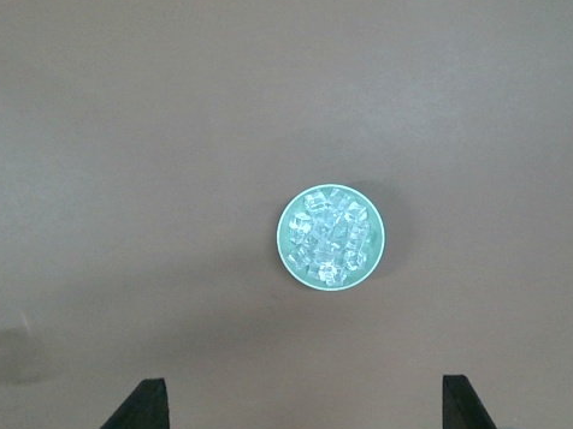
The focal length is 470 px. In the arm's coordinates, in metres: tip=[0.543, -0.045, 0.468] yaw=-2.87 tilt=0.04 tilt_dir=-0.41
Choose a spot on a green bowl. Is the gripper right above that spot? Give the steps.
Green bowl: at (355, 276)
Going straight down, the gripper lands at: (335, 233)
Error right in the picture: about 0.024 m
Error up in the picture: about -0.055 m
Picture right, in the arm's axes = (cos(yaw), sin(yaw)) = (cos(-2.87), sin(-2.87)) = (-0.963, -0.268)
Picture up, in the arm's axes = (-sin(yaw), cos(yaw)) = (0.268, -0.963)
Move = error right * picture right + error up * picture up = 0.024 * (-0.963, -0.268) + (-0.055) * (0.268, -0.963) = (-0.038, 0.047) m
Target = tip + move = (0.543, -0.045) + (-0.038, 0.047) = (0.505, 0.002) m
Distance to move = sqrt((-0.038)^2 + 0.047^2) = 0.060 m
Lined up (within 0.02 m)? 0.060 >= 0.02, so no
